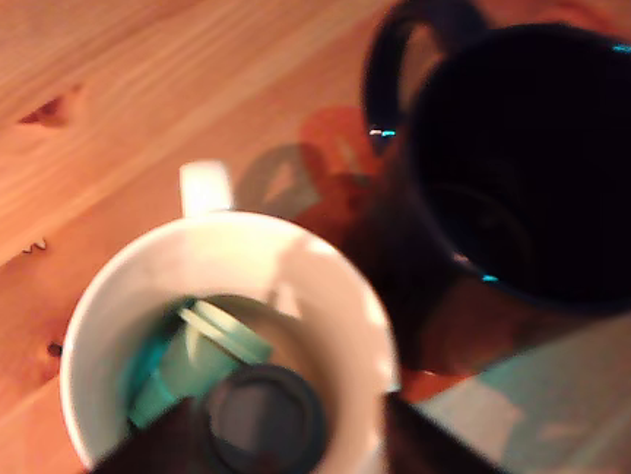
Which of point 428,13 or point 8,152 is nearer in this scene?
point 428,13

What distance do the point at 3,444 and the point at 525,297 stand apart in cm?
17.4

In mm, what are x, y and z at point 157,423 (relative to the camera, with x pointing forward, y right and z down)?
(114, -28, 33)

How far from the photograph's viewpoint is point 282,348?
0.224m

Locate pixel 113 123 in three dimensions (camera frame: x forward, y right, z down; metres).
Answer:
(0.263, -0.081, -0.046)

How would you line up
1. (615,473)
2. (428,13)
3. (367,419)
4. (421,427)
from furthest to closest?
(615,473) > (428,13) > (367,419) > (421,427)

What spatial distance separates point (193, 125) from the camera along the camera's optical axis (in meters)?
0.269

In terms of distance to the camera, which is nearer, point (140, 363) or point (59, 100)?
point (140, 363)

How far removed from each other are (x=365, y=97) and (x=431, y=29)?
0.182 feet

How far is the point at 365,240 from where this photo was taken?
222mm

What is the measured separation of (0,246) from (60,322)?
0.123 ft

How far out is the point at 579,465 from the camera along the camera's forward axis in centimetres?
24.8

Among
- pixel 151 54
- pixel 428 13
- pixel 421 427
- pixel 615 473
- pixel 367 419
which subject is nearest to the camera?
pixel 421 427

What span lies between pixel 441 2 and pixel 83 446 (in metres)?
0.159

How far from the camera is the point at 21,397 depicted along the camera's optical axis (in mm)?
223

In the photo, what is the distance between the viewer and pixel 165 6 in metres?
0.285

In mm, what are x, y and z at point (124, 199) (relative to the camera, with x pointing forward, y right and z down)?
(253, -74, -15)

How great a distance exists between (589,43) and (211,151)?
0.456 ft

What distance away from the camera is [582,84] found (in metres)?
0.200

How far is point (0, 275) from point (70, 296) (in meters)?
0.027

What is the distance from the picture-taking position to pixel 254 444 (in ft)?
0.594

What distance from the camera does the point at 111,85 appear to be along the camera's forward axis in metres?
0.268

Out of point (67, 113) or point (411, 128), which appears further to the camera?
point (67, 113)
